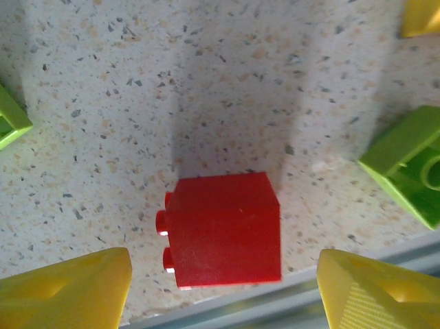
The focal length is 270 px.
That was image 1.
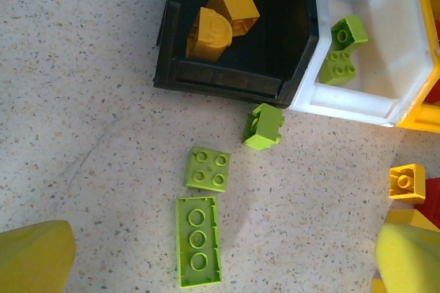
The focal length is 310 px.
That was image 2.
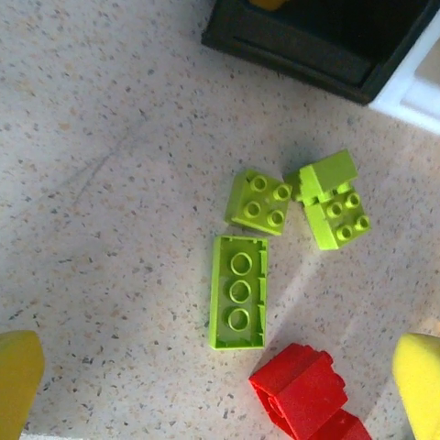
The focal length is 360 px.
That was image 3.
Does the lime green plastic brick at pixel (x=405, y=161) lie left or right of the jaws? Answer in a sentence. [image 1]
For the lime green plastic brick at pixel (x=405, y=161), it's right.
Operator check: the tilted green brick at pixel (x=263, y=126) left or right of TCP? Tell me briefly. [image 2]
I'm going with right.
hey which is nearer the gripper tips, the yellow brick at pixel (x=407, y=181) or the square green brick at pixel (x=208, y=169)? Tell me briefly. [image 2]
My pick is the square green brick.
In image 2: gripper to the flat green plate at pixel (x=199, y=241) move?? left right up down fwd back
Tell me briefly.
Shift 1.9cm to the left, 11.4cm down and 10.2cm forward.
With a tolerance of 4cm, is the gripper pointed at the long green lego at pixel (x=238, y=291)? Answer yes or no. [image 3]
No.
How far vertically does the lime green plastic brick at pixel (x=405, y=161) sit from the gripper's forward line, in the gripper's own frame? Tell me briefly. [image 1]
Estimate: 3.3cm up.
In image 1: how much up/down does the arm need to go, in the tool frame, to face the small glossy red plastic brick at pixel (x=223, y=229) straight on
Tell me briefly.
1.2cm up.
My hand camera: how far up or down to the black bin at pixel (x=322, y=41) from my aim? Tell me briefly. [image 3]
That's 7.1cm up, gripper frame.
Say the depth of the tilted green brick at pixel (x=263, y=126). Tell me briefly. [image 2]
The depth is 25.8cm.
